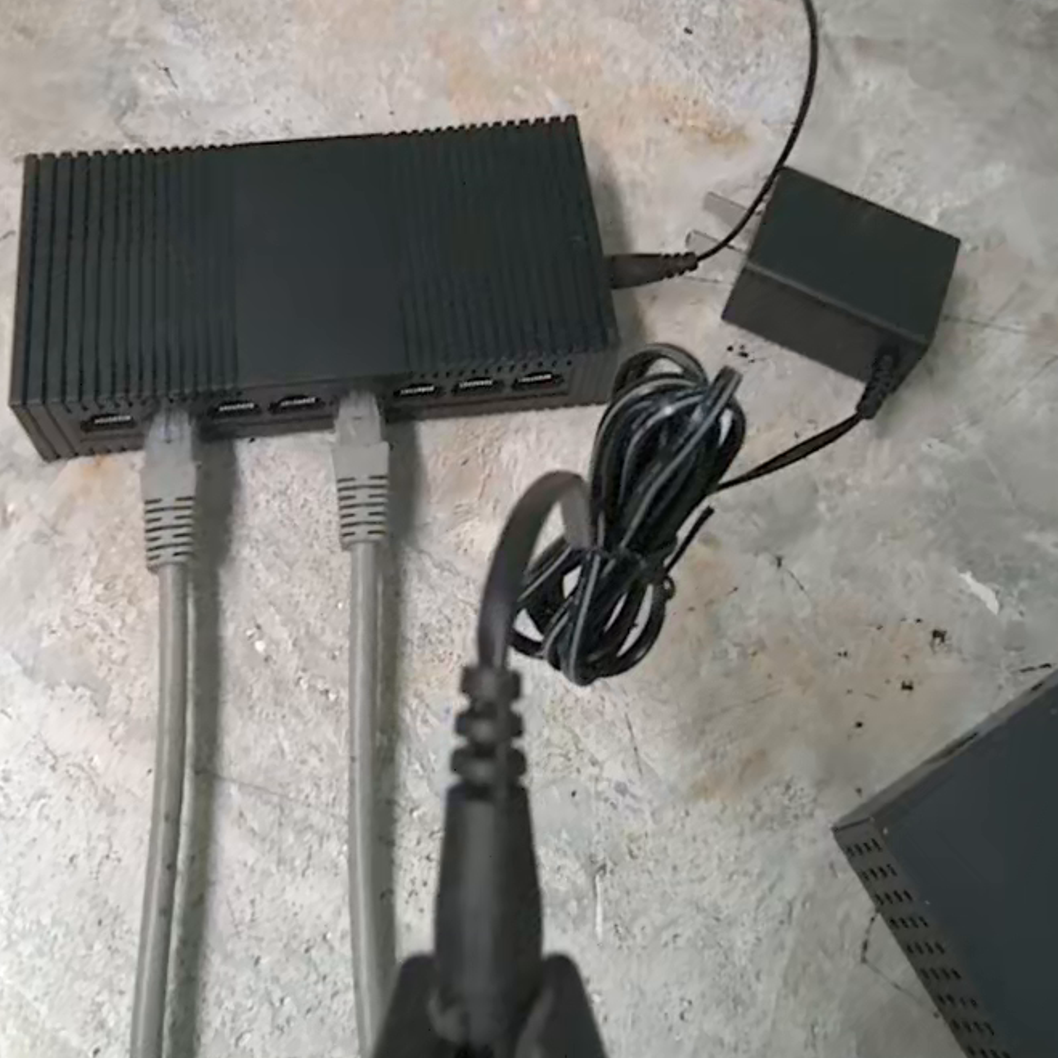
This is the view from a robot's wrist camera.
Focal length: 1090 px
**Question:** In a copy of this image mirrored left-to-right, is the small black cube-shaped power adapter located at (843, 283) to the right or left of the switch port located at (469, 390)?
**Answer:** left

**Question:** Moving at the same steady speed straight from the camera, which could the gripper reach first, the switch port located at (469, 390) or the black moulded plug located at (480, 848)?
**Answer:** the black moulded plug

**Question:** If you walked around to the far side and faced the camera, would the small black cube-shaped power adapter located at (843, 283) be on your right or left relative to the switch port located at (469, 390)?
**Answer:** left

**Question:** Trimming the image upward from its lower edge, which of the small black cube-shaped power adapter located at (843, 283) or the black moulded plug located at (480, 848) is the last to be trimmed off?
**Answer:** the small black cube-shaped power adapter

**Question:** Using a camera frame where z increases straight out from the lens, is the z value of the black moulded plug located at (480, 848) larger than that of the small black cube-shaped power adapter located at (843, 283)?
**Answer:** no

